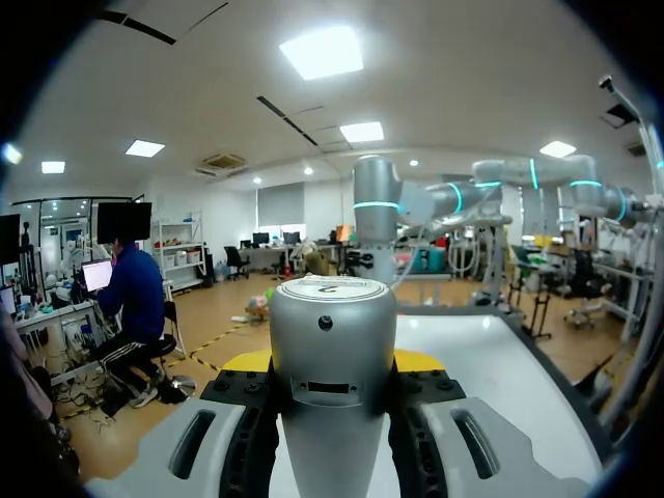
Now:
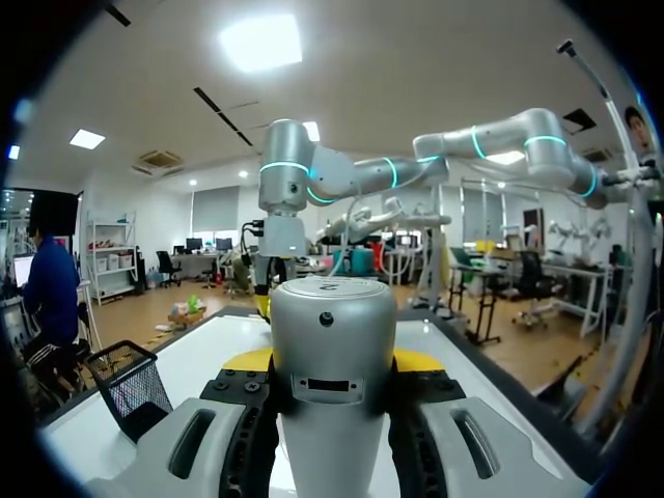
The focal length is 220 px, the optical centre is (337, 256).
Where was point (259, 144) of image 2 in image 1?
[325, 144]
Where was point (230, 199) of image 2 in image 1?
[296, 194]
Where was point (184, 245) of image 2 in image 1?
[250, 239]
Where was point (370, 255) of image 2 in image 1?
[443, 253]
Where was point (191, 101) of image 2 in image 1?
[254, 108]
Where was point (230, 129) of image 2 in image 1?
[296, 131]
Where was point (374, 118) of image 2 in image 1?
[434, 117]
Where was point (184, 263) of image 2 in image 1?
[252, 256]
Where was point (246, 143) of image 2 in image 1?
[311, 143]
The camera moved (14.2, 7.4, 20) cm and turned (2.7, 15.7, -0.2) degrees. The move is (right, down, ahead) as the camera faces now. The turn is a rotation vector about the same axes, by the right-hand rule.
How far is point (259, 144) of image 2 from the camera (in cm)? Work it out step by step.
Match in image 1: (325, 144)
Lens distortion: too large to triangulate
Depth by eye ≈ 322.4 cm
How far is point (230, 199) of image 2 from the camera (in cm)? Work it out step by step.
Match in image 1: (296, 194)
Lens distortion: too large to triangulate
Depth by eye ≈ 481.3 cm
